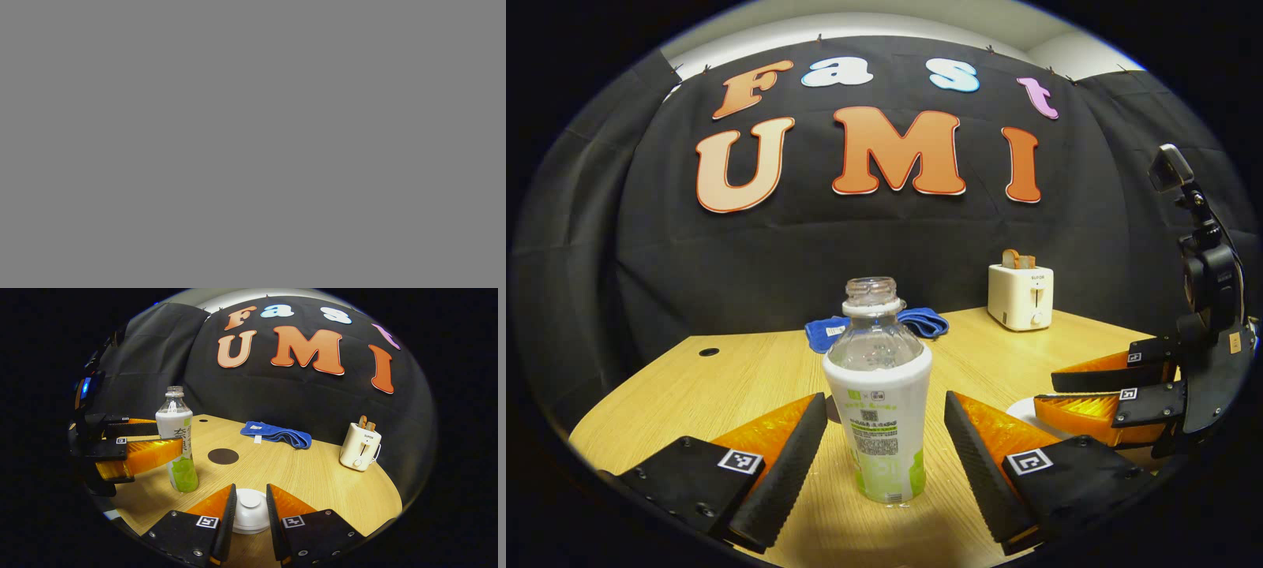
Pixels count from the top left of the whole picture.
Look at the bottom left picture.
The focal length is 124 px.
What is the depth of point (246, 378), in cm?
61.4
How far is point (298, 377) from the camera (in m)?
0.49
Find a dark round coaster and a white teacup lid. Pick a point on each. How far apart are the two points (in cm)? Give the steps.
Dark round coaster: at (222, 456), depth ≈ 35.6 cm
White teacup lid: at (250, 510), depth ≈ 11.1 cm
Gap across the image ≈ 8.1 cm
Depth gap = 35.6 - 11.1 = 24.5 cm
Distance = √(gap across the image² + depth gap²) = √(8.1² + 24.5²) = 25.8 cm
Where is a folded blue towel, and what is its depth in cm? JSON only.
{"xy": [277, 433], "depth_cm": 51.8}
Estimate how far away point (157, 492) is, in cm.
16.6
